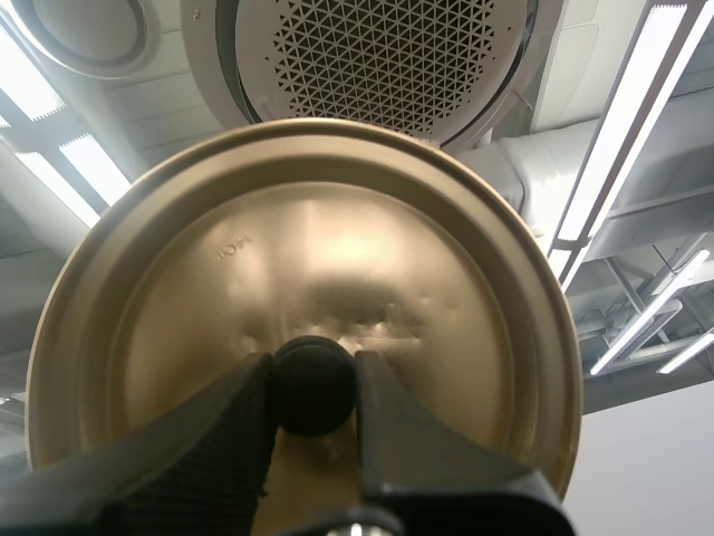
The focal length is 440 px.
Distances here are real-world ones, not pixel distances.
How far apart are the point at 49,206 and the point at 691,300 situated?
3.656 metres

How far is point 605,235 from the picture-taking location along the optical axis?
1.793 meters

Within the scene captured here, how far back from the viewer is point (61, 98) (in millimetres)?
984

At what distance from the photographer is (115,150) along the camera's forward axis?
1.196 m

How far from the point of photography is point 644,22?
3.381ft

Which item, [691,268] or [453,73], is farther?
[691,268]

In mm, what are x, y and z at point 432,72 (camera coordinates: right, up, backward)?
(157, 455, -1010)

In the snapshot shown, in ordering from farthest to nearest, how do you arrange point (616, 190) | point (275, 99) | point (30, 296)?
1. point (30, 296)
2. point (616, 190)
3. point (275, 99)

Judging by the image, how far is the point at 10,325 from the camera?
6.572ft

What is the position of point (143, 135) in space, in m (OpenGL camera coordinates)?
(-0.946, 0.560, -1.838)

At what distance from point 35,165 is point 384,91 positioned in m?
0.848

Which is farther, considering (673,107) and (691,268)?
(691,268)

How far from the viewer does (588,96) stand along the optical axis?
5.397 feet

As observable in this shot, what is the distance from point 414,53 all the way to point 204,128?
1.237 metres

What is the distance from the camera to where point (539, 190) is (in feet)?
5.239

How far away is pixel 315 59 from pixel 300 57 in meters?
0.032

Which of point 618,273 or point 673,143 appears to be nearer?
point 673,143

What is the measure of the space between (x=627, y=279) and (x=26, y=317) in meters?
3.282

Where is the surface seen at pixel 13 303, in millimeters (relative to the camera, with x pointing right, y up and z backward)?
(-1561, -161, -1909)

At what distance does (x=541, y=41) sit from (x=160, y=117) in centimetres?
149.1

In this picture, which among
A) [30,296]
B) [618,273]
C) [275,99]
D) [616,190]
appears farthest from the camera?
[618,273]

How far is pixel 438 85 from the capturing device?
1.037 m

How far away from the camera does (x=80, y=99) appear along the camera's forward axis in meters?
1.058
